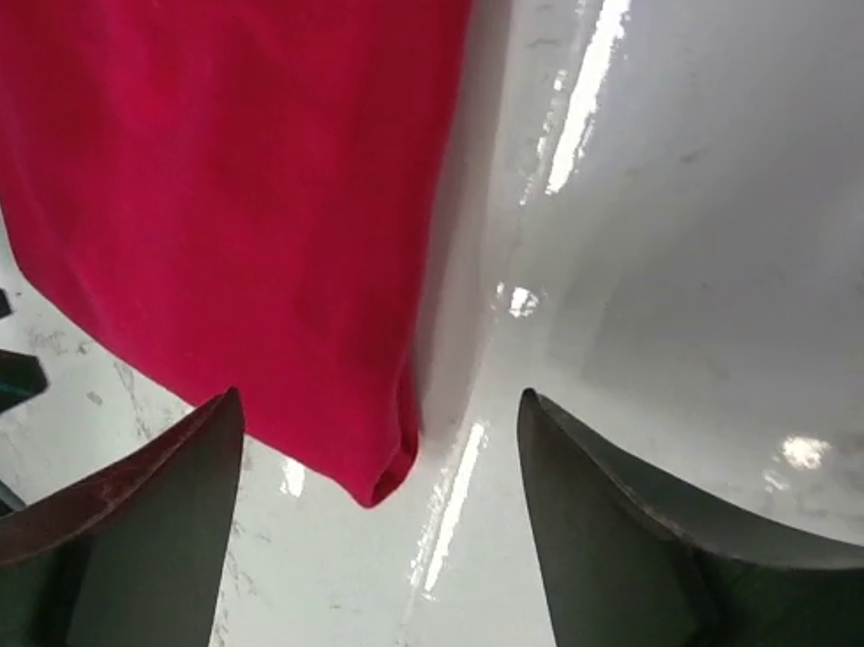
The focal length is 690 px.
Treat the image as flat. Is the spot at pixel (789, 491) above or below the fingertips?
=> below
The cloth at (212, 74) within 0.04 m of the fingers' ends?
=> no
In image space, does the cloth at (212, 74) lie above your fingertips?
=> yes
